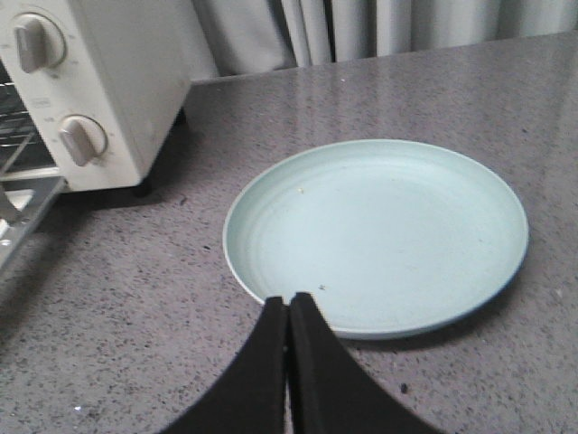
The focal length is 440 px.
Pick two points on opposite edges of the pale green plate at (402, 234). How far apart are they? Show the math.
Physical size ≈ 19.2 cm
Opposite edges: (224, 239), (527, 239)
Size in the image = 527 − 224 = 303 px
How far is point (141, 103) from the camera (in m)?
0.379
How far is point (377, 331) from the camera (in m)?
0.227
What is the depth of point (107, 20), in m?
0.334
